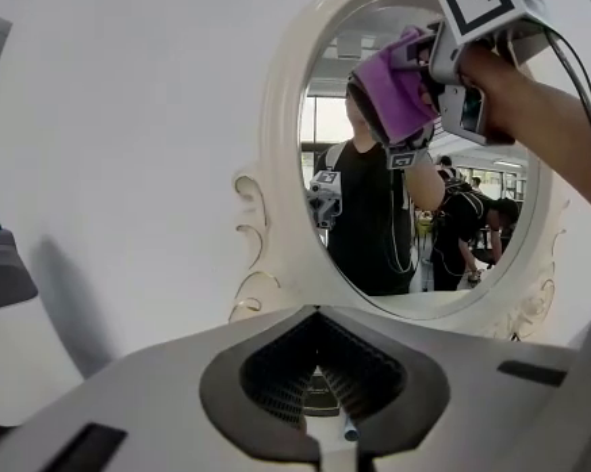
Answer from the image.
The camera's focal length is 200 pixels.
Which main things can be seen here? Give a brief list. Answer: Oval mirror, purple cloth, arm, gripper jaws, reflected people, pale wall
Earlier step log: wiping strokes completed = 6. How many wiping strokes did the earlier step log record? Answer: 6 strokes
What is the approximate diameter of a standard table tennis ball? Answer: A standard table tennis ball is about 40 millimetres in diameter.
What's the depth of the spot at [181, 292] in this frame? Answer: approx. 302 mm
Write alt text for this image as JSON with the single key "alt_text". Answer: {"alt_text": "Gripper view of a hand-held device pressing a purple cloth to an ornate oval mirror that reflects people in a room"}
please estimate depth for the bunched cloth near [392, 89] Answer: approx. 212 mm
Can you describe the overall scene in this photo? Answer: A gripper's jaws are at the bottom of the view, facing a pale wall and an oval mirror with an ornate cream frame. At the upper right, an arm with a gripping device holds a purple cloth against the mirror. The reflection shows a person in dark clothing, with other people in a bright room behind.
